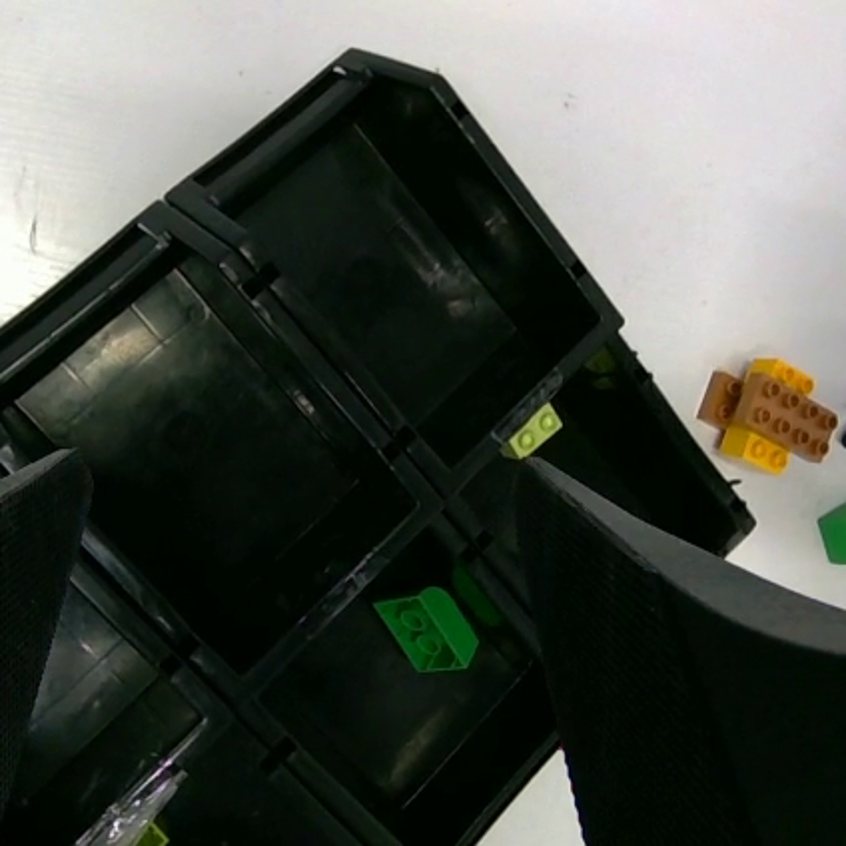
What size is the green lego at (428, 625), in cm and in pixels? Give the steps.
Real span: about 4.6 cm
Endpoints: (410, 597), (457, 669)
Span in the image = sqrt((457 - 410)^2 + (669 - 597)^2) = 86 px
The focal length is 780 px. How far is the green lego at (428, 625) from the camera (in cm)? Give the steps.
Depth = focal length * real span / span in the image = 780 * 4.6 / 86 = 41.7 cm
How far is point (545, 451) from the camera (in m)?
0.445
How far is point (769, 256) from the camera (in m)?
0.494
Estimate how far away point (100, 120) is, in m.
0.371
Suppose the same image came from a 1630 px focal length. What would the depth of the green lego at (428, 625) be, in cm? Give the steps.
Depth = focal length * real span / span in the image = 1630 * 4.6 / 86 = 87.2 cm
